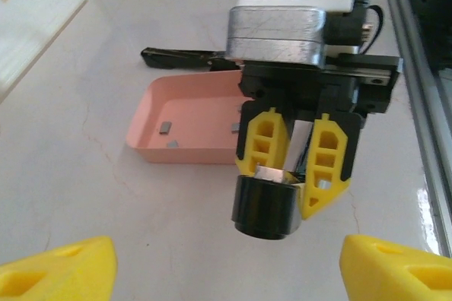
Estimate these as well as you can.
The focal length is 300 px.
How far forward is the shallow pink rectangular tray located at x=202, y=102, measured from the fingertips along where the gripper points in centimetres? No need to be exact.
About 36 cm.

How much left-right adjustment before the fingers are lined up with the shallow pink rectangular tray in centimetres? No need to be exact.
4 cm to the left.

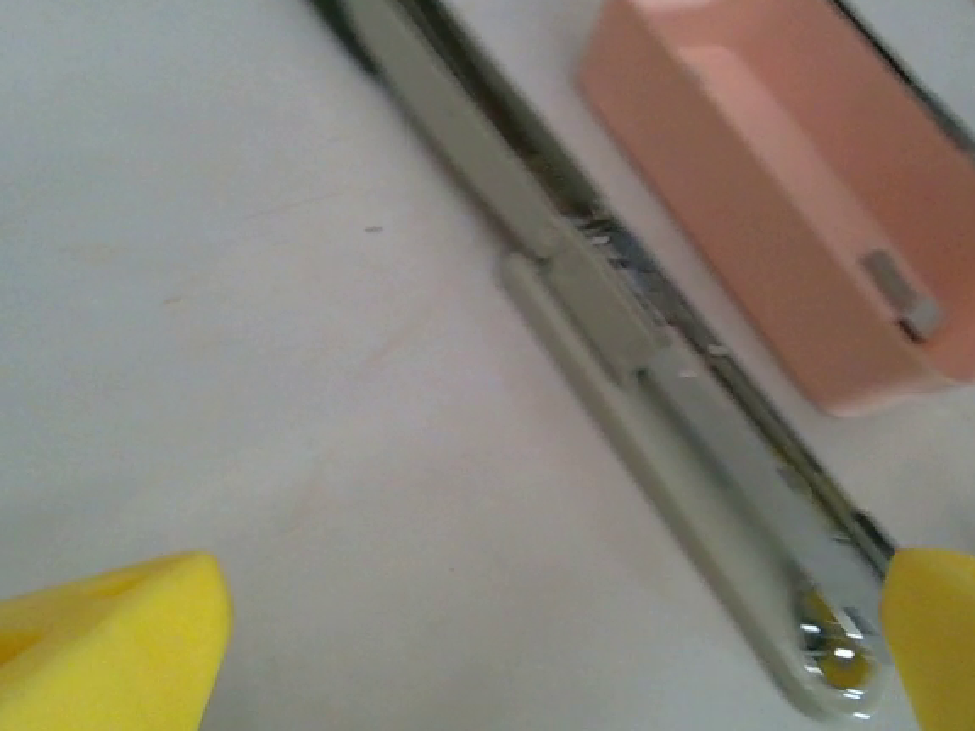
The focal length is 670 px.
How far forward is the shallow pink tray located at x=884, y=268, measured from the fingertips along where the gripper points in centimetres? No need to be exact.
About 19 cm.

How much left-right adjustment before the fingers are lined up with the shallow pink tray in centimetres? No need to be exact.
14 cm to the right.

